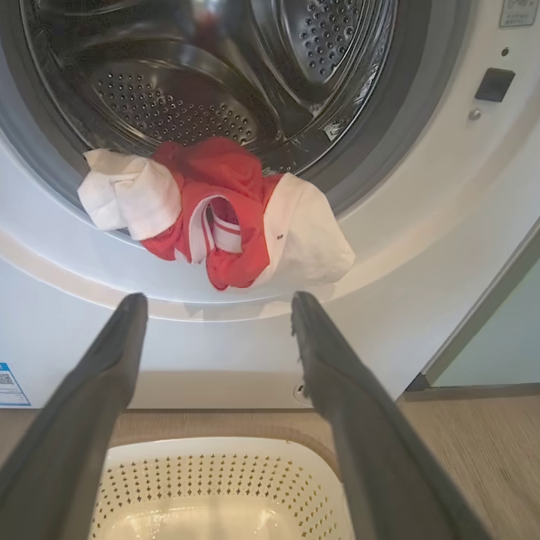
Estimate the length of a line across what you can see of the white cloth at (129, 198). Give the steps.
Real size ≈ 6.0 cm
Edge pixels: (123, 227), (138, 157)
Apparent size = √((138 − 123)² + (227 − 157)²) = 72 px
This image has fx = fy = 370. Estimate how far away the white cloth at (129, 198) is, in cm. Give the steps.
Depth = focal length × real size ÷ apparent size = 370 × 6.0 ÷ 72 = 30.8 cm
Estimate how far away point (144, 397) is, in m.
0.516
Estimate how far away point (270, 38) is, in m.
0.548
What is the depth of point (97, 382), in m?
0.076
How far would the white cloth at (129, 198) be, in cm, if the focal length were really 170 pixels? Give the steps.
Depth = focal length × real size ÷ apparent size = 170 × 6.0 ÷ 72 = 14.2 cm
